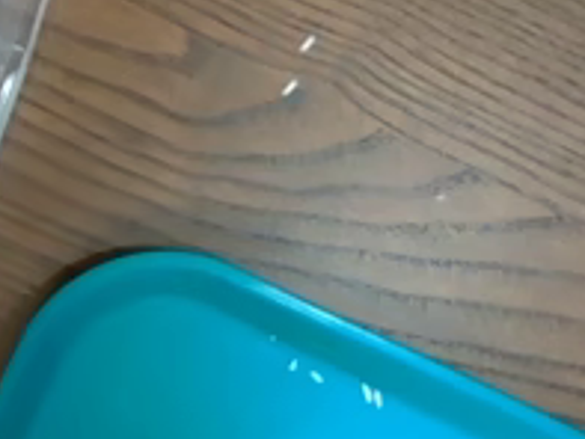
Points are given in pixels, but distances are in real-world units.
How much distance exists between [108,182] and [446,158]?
10.8 cm

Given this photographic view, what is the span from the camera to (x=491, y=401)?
311 mm

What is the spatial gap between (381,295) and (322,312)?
23 mm

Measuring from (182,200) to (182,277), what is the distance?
0.03 m

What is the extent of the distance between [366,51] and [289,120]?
0.03 metres

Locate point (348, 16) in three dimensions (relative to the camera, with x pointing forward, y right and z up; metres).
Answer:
(0.313, 0.017, 0.064)

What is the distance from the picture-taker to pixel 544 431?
12.36 inches

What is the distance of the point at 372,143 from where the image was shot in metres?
0.31

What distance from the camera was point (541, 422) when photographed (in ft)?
1.03

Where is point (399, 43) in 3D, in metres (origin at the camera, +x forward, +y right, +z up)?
(0.316, 0.033, 0.056)

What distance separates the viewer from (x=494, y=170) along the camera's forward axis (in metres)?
0.32

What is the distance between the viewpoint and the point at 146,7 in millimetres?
302

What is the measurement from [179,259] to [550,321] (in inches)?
4.83

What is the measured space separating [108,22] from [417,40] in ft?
0.32

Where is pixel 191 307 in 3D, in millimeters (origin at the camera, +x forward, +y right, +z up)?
(300, -32, -27)

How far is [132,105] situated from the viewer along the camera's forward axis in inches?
11.84

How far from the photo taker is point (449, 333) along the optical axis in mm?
318

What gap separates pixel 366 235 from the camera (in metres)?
0.31
